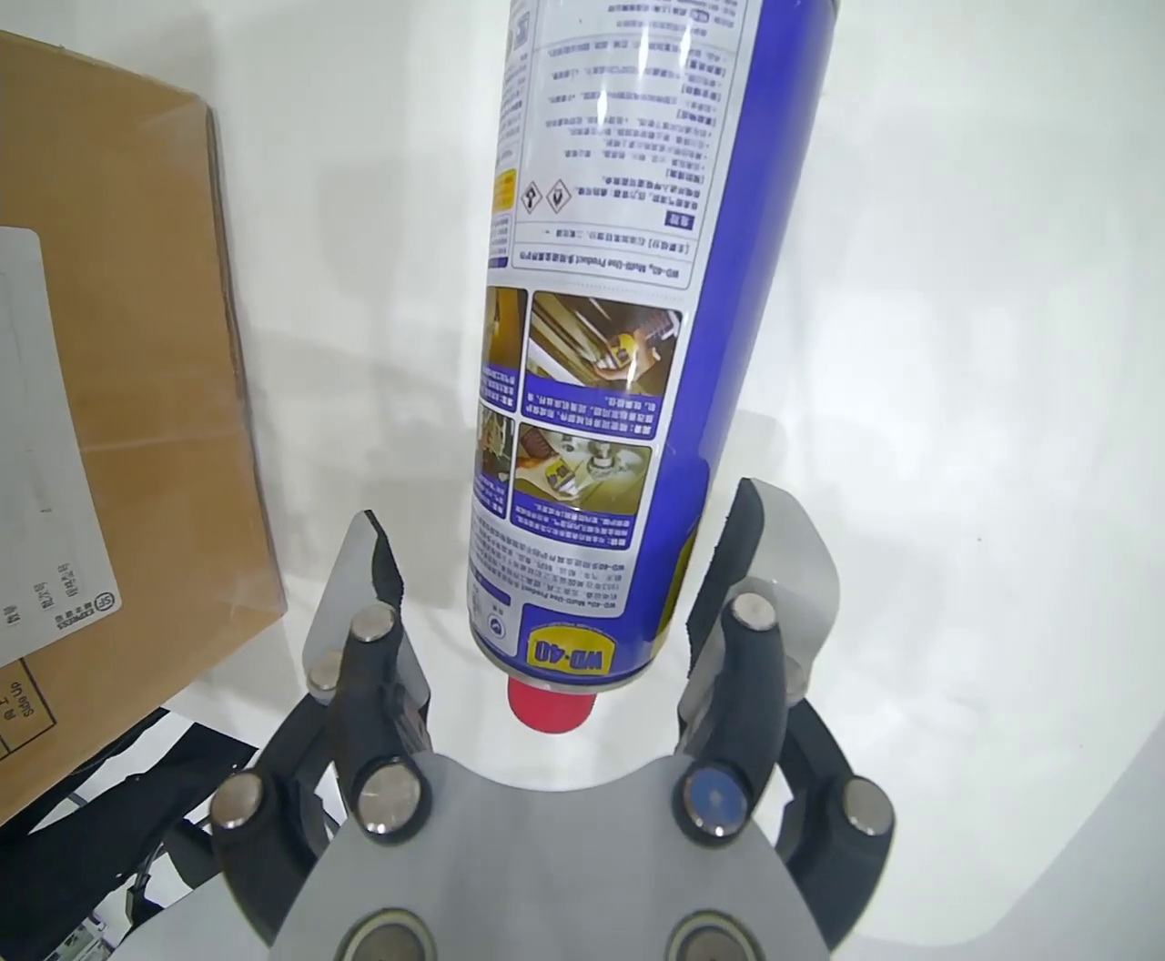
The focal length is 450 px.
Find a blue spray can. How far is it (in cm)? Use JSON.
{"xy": [599, 300], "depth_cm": 8.4}
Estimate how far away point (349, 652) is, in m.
0.08
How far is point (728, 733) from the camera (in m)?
0.06
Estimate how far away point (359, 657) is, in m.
0.07
